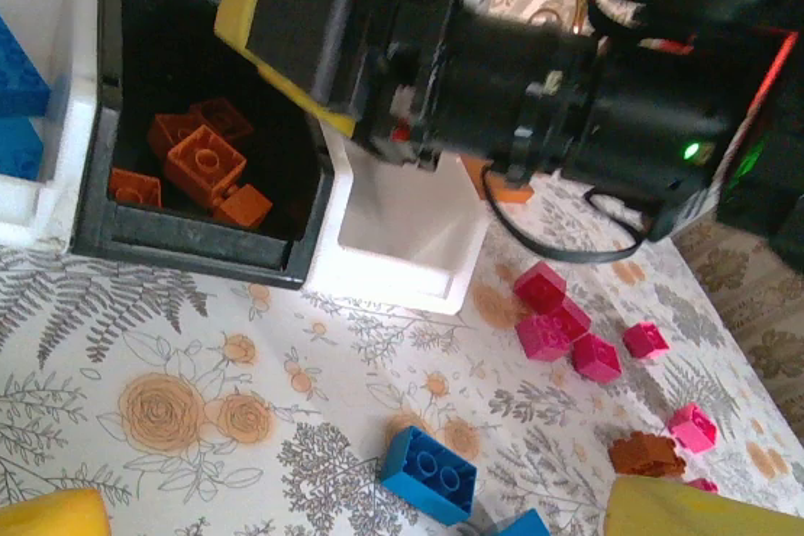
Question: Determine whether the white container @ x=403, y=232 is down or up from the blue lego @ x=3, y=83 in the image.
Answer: Down

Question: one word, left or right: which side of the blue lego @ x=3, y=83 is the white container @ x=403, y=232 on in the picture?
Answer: Right

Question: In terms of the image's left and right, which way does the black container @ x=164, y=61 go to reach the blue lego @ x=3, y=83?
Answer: Left

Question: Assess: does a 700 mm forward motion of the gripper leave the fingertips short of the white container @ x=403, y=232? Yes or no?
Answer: No

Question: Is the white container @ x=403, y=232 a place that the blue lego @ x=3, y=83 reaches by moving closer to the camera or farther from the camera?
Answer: Farther

